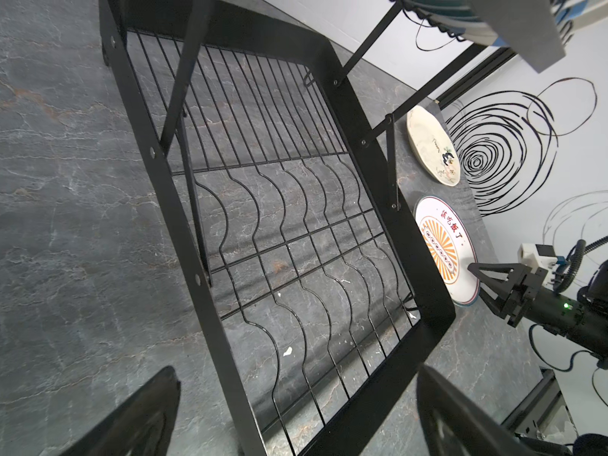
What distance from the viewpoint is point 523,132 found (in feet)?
2.167

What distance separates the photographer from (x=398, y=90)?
0.640 meters

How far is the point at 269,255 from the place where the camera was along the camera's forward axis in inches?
11.06

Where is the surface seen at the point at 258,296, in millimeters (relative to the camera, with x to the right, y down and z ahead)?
(-46, 66, 259)

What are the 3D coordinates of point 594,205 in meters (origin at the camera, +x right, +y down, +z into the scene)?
(0.619, -0.045, 0.559)

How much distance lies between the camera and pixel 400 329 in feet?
1.179

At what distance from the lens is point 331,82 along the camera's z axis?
0.386 metres

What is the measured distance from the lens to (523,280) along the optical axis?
16.65 inches

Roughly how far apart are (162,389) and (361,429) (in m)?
0.193

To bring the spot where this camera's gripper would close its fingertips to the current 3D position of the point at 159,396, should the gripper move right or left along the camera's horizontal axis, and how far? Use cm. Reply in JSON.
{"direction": "left", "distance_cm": 4.3}

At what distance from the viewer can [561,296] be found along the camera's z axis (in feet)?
1.341

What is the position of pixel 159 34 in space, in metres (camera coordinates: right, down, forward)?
(-0.152, -0.191, 0.269)

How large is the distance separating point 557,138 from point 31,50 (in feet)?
3.003

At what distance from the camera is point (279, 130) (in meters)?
0.348

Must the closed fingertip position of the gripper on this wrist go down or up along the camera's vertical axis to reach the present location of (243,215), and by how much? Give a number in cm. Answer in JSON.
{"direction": "up", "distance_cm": 6.4}

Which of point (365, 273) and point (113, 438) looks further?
point (365, 273)

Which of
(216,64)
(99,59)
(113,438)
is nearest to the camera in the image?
(113,438)

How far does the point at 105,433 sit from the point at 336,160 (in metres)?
0.384

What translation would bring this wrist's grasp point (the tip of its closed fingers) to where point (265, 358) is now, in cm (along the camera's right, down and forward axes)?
(-3.5, 6.5, 15.0)

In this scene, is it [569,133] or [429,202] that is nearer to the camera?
[429,202]

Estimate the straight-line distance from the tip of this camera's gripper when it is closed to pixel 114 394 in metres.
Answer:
0.166

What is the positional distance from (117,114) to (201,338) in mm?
210

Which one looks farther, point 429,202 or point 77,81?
point 429,202

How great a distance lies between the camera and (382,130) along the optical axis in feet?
1.108

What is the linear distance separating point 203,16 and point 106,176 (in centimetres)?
17.0

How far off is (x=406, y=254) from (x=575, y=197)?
0.521 metres

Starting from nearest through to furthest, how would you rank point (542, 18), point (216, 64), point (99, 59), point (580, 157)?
1. point (542, 18)
2. point (99, 59)
3. point (216, 64)
4. point (580, 157)
